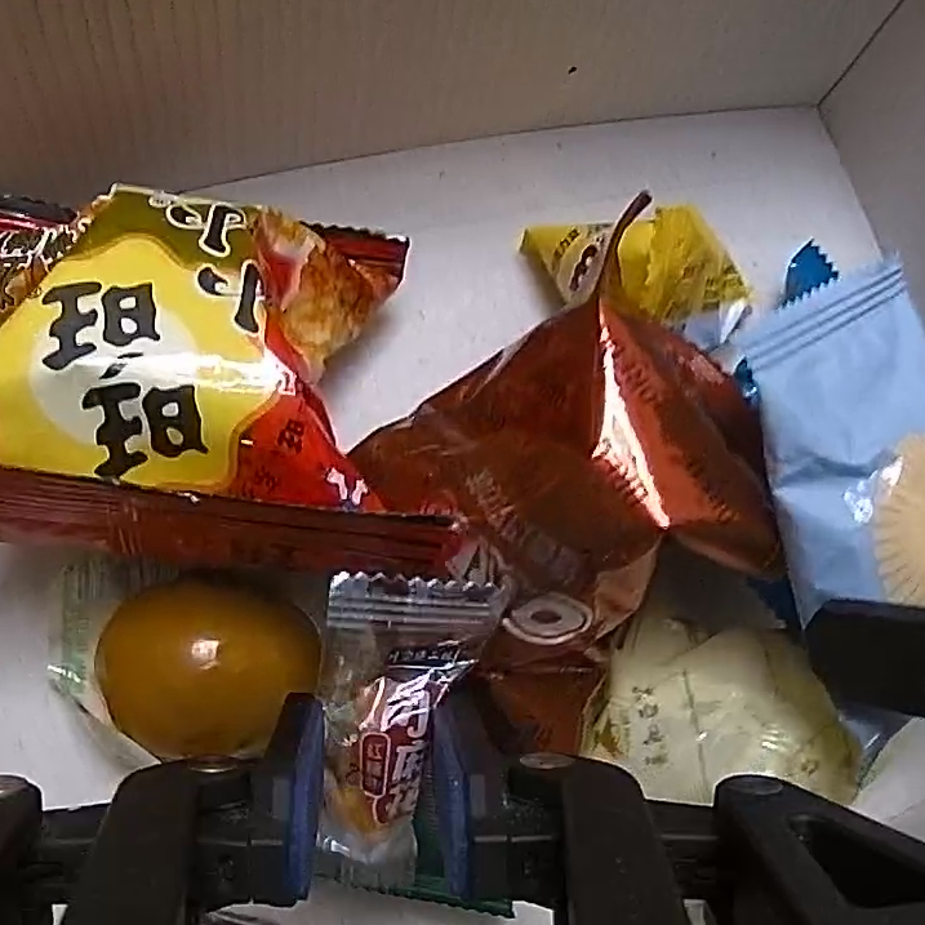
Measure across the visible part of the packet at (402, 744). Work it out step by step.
Actual span ≈ 5.2 cm
Opposite edges: (390, 887), (417, 579)
Span in the image = √((417 - 390)² + (887 - 579)²) = 309 px
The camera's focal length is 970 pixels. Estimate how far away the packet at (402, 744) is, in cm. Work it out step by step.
Distance = focal length · actual span / span in the image = 970 · 5.2 / 309 = 16.3 cm
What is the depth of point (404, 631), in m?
0.16
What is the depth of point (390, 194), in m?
0.24
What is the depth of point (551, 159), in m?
0.25
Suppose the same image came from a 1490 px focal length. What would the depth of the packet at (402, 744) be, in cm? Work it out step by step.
Distance = focal length · actual span / span in the image = 1490 · 5.2 / 309 = 25.1 cm
